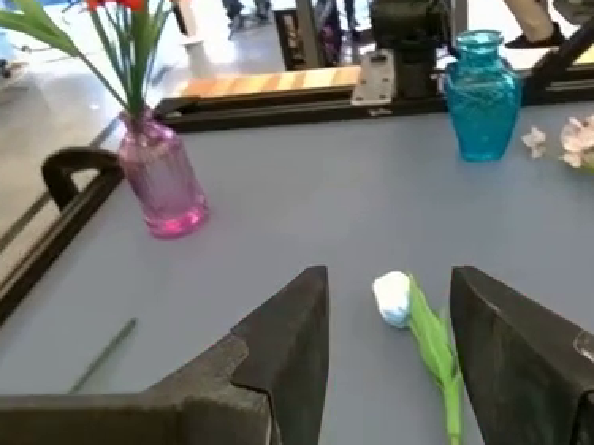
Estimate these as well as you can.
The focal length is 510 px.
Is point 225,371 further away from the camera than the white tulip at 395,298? no
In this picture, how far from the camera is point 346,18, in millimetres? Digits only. 2939
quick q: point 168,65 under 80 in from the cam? no
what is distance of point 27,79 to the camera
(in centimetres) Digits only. 403.7
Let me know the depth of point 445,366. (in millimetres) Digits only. 327
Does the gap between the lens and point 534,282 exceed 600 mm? no
